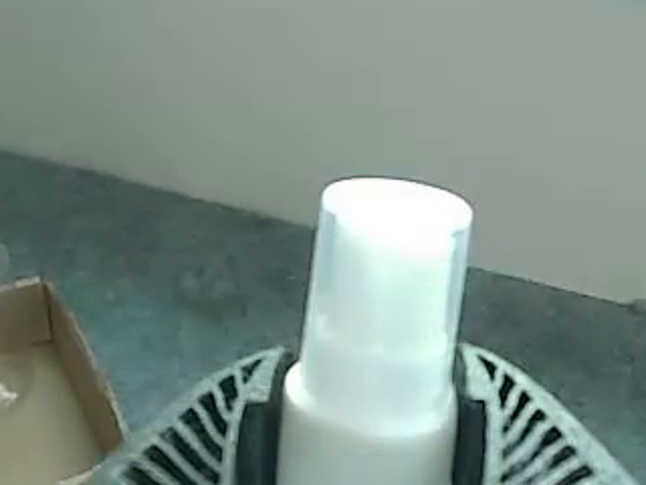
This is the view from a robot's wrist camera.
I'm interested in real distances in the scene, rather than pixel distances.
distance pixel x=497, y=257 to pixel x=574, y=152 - 0.095 m.
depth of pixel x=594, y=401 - 0.498 m.
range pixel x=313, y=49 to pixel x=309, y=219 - 0.126 m.
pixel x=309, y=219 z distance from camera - 0.632 m.
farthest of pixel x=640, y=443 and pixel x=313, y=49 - Pixel x=313, y=49.
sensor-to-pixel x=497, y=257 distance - 0.588 m.
